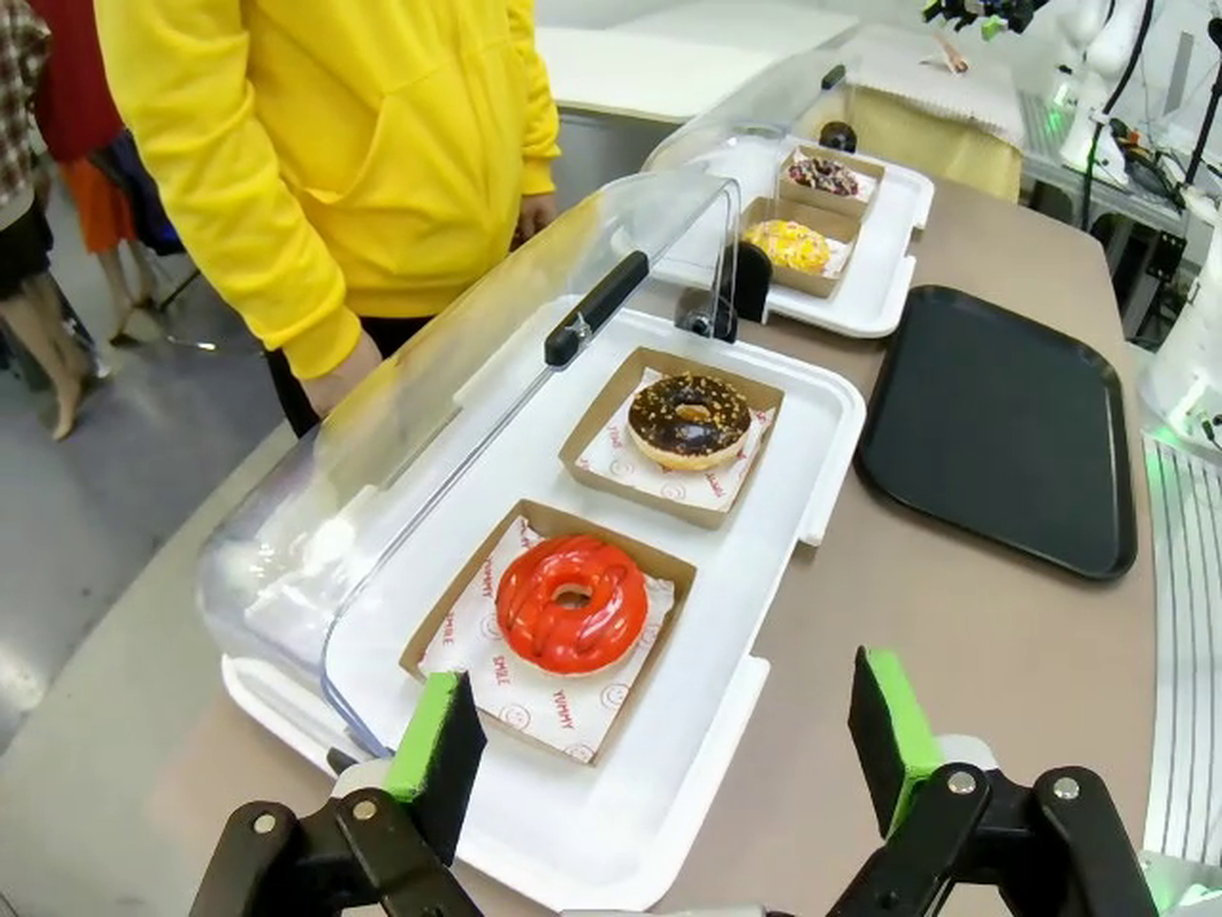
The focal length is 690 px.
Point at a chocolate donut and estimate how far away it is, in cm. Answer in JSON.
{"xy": [690, 421], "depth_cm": 51.0}
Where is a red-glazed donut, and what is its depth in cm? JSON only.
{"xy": [558, 639], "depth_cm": 38.9}
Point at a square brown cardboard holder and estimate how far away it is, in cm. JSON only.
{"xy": [760, 396], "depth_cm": 55.2}
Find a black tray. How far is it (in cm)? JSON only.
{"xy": [995, 434], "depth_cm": 56.0}
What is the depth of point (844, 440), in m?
0.525
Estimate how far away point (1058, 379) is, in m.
0.615
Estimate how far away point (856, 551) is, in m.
0.477
